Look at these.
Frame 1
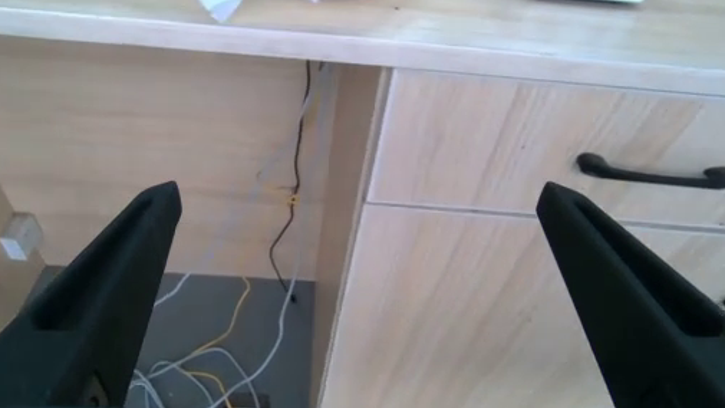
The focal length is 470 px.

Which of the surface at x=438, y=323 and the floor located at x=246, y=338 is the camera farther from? floor located at x=246, y=338
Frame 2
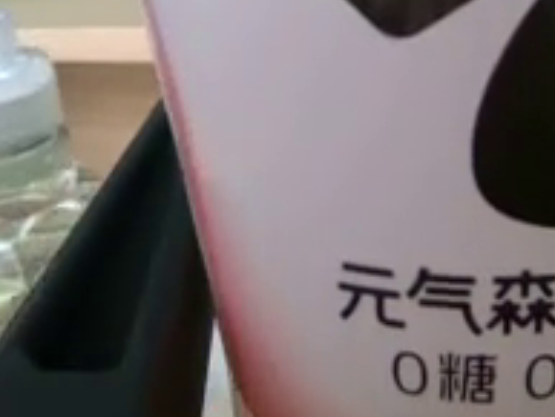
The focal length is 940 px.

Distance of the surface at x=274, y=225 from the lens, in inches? 3.0
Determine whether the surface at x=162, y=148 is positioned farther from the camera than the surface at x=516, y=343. Yes.
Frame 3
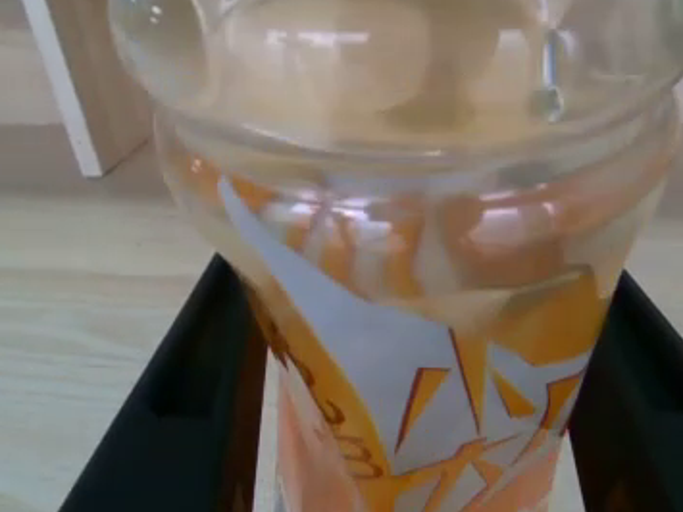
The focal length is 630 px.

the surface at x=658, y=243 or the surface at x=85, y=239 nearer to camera surface at x=658, y=243
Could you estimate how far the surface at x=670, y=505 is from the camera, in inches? 2.6
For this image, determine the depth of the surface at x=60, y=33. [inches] 17.8
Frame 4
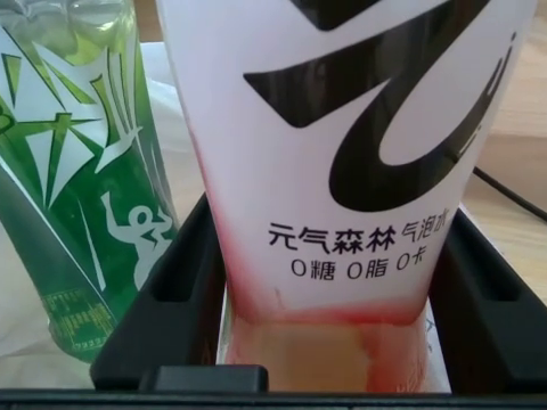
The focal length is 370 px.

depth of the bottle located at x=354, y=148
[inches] 2.3
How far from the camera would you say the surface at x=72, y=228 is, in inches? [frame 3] 17.0
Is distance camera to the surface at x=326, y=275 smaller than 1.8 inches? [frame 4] No.
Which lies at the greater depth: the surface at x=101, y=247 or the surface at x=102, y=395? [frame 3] surface at x=101, y=247
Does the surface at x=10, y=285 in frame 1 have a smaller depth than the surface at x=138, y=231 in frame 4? No.
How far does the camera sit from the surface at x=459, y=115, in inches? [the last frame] 2.3
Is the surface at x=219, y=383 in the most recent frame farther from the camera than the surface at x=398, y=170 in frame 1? No.
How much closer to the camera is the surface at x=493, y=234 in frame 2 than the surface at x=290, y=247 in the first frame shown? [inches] 45.4
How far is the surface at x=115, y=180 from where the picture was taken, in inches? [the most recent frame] 5.1
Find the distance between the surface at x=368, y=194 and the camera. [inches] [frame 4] 2.5
